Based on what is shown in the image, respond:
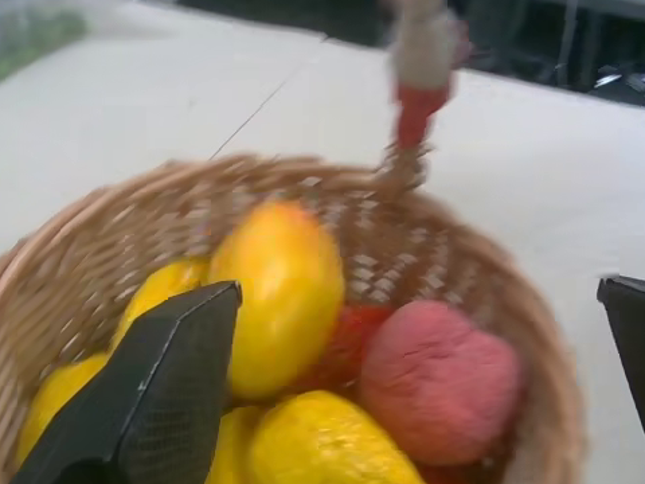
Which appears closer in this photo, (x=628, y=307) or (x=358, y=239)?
(x=628, y=307)

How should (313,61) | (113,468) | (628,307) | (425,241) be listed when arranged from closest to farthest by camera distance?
(113,468) < (628,307) < (425,241) < (313,61)

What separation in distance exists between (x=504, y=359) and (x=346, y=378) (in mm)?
66

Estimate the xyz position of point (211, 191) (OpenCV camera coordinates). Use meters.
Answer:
(-0.050, -0.023, 0.244)

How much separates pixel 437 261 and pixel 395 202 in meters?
0.03

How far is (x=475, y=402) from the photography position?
0.615ft

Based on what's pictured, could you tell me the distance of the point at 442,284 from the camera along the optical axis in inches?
9.35

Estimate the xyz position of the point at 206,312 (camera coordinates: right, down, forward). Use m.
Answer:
(-0.018, 0.011, 0.085)

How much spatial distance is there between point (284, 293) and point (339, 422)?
52 mm

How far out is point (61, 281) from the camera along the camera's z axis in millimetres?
215

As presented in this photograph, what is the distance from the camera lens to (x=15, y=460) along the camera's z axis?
187mm

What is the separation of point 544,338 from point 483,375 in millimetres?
29

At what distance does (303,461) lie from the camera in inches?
6.49

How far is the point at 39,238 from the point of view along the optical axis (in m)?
0.20

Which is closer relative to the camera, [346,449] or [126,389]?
[126,389]

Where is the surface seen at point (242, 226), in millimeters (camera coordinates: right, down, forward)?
(-32, -6, 219)

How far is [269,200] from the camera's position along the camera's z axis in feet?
0.81

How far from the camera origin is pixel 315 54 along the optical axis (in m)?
0.58

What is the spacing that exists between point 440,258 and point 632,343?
14.7 cm

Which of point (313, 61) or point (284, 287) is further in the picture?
point (313, 61)

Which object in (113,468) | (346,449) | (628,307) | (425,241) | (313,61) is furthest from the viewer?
(313,61)

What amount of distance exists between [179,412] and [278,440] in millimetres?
108

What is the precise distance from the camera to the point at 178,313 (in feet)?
0.26
